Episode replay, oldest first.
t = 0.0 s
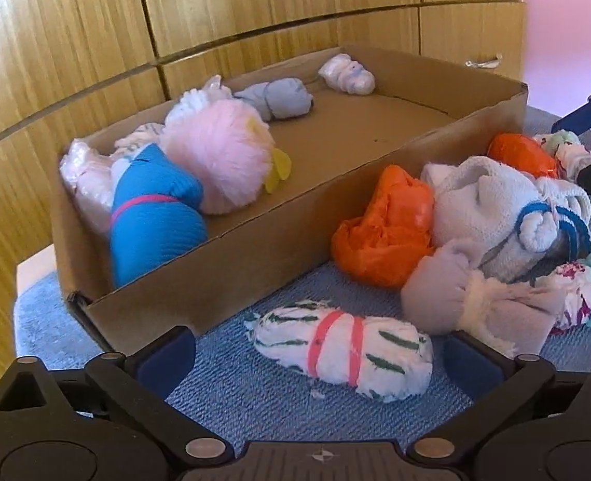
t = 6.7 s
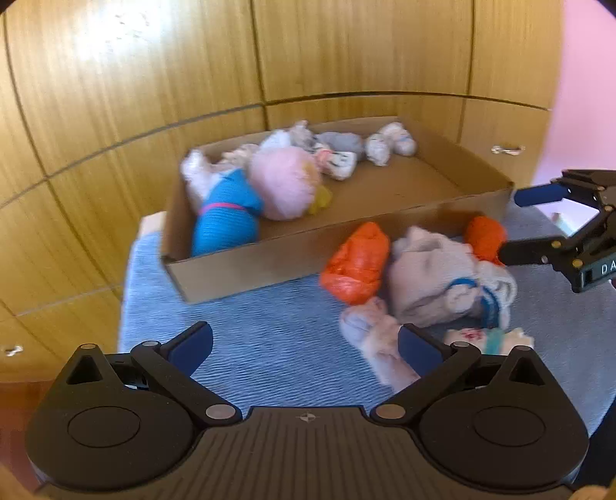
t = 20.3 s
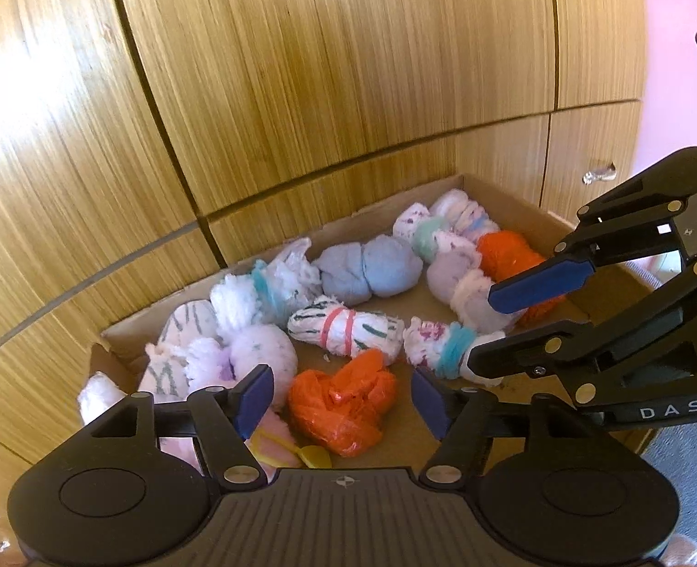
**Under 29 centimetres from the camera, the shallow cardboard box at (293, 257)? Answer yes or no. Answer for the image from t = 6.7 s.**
yes

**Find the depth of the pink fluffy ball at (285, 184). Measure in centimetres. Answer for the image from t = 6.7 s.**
23.2

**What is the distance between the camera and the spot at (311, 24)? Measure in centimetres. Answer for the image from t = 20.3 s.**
15.6

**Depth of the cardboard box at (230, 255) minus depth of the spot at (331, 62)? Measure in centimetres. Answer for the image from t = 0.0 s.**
-21.0

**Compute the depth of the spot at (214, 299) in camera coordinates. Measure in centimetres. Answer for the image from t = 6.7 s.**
20.2

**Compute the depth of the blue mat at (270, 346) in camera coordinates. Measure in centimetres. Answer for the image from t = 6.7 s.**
17.8

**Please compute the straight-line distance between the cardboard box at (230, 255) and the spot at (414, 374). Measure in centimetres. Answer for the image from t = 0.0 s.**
9.3

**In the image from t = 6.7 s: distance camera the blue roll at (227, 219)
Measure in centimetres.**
20.1

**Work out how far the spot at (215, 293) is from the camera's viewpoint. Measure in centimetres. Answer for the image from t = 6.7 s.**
19.8

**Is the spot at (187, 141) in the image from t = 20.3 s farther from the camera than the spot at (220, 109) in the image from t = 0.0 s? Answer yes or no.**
no

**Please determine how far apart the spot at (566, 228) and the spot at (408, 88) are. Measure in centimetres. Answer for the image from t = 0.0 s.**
24.4

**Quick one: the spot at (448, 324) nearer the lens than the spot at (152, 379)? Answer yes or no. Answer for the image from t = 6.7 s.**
no

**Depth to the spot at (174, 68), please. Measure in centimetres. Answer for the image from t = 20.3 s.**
13.9

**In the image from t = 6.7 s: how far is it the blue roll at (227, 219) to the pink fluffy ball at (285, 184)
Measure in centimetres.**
6.0

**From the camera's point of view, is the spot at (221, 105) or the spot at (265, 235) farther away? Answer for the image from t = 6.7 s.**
spot at (221, 105)

